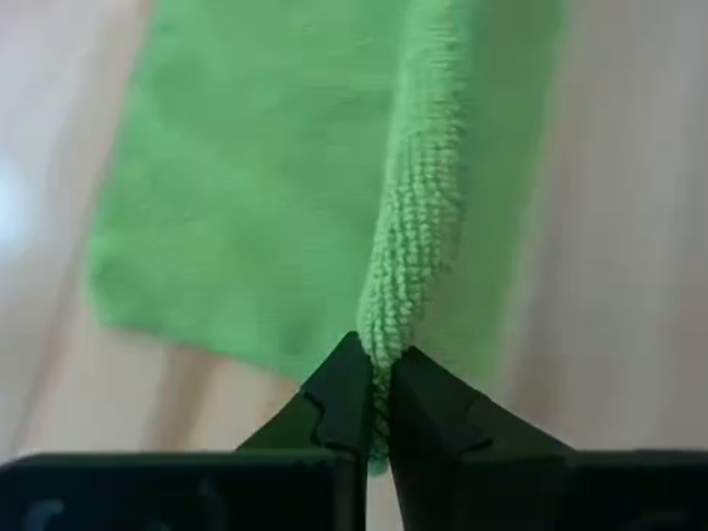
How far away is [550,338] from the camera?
17.7 cm

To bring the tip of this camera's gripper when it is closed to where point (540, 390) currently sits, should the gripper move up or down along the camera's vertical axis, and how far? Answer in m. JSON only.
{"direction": "down", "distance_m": 0.025}

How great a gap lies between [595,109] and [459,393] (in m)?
0.162

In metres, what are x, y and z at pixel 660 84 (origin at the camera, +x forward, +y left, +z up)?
(0.192, -0.119, 0.071)

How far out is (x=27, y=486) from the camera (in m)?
0.034

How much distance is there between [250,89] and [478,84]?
0.096 metres

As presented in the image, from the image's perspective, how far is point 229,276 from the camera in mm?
193

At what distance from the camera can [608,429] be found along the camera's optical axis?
0.557 feet

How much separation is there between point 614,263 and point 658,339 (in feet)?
0.101

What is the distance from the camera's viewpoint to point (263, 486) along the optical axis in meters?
0.034

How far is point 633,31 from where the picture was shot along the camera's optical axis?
197 mm

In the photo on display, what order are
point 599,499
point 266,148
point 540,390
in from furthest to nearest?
point 266,148 → point 540,390 → point 599,499

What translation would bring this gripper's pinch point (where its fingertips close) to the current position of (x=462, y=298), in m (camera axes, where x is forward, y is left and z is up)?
(0.073, -0.036, 0.008)

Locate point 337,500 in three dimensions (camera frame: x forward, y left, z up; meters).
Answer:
(0.035, 0.001, -0.018)

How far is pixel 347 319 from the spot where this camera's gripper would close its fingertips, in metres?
0.073

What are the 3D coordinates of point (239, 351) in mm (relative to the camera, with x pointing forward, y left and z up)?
(187, 45, -34)

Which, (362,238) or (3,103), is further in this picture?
(3,103)

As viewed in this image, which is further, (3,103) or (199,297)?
(3,103)

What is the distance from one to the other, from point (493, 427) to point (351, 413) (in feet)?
0.064

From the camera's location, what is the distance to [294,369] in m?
0.182

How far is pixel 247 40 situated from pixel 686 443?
232 mm

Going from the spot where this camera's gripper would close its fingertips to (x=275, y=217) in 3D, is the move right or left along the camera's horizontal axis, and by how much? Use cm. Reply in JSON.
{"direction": "left", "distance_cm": 3.7}

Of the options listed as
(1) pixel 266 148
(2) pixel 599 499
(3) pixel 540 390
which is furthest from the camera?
(1) pixel 266 148

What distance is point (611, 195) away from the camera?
185mm

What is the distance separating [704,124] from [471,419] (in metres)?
0.184

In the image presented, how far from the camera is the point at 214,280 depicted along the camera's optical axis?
0.193 metres

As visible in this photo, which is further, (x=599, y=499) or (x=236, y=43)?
(x=236, y=43)
